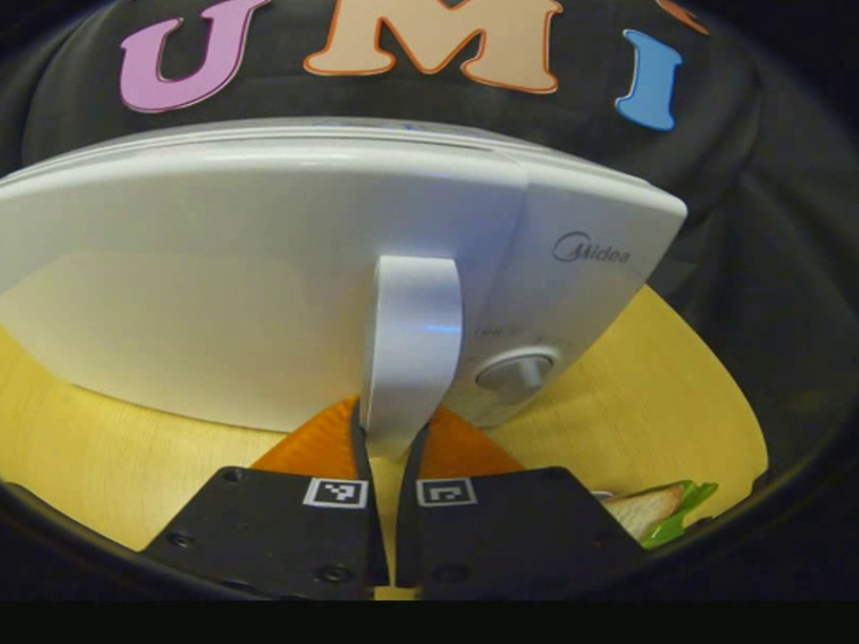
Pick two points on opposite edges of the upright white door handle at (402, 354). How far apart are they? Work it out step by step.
Physical span ≈ 2.5 cm
Opposite edges: (367, 351), (458, 361)
Apparent span = √((458 - 367)² + (361 - 351)²) = 92 px
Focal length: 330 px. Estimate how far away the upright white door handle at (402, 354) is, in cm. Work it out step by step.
Distance = focal length × physical span / apparent span = 330 × 2.5 / 92 = 9.0 cm
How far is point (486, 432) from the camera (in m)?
0.240
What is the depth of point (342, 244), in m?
0.097
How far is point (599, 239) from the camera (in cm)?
9.7
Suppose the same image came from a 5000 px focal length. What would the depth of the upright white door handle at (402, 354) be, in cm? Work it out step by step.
Distance = focal length × physical span / apparent span = 5000 × 2.5 / 92 = 135.9 cm
